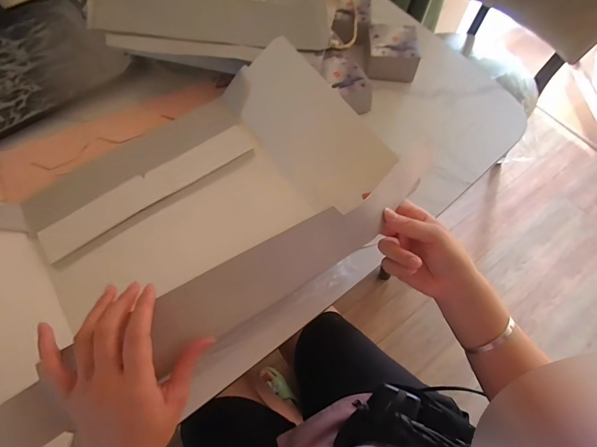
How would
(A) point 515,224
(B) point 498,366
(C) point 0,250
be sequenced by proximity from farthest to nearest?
(A) point 515,224 → (C) point 0,250 → (B) point 498,366

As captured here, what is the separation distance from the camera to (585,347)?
3.351ft

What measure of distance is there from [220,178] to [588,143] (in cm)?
157.8

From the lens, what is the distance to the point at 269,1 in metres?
0.54

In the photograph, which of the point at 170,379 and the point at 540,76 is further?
the point at 540,76

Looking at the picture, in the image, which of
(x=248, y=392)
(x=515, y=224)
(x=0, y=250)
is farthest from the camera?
(x=515, y=224)

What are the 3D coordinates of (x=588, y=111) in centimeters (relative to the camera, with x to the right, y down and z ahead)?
(133.5, -51.4, 152.4)

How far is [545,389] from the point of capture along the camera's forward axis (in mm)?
1071

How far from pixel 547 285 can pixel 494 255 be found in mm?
187

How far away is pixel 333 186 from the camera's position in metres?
0.45

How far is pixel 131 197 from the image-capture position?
447 millimetres

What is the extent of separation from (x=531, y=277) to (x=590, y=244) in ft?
1.06

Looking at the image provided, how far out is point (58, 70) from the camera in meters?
0.58

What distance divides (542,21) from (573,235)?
80.5 cm

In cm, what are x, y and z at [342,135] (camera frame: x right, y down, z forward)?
(6.0, -12.0, 45.6)

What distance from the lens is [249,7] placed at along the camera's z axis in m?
0.54

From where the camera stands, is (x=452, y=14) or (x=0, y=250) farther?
(x=452, y=14)

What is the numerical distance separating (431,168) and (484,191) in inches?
38.12

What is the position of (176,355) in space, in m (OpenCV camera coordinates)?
(-0.110, 0.119, 0.304)

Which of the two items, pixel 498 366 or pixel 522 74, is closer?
pixel 498 366

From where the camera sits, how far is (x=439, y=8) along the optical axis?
1.42 metres

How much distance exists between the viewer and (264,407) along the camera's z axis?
64.7cm

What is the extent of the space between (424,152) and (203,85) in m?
0.38
